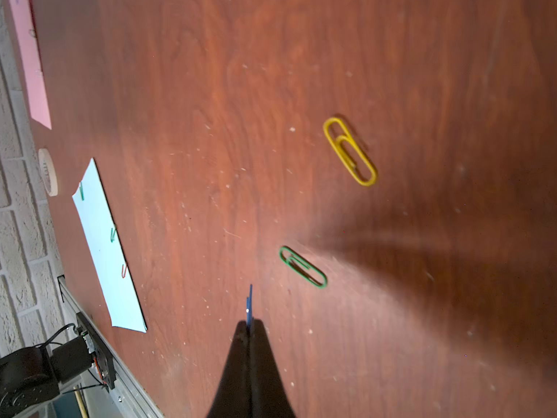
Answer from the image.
### Where the long-edge clip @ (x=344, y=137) is the reference, is the light blue document right or left of it in the photo?
left

### To increase the distance from the long-edge clip, which vertical direction in the image should the gripper take?
down

### to bring the long-edge clip to the light blue document, closer to camera or farther from camera?
farther

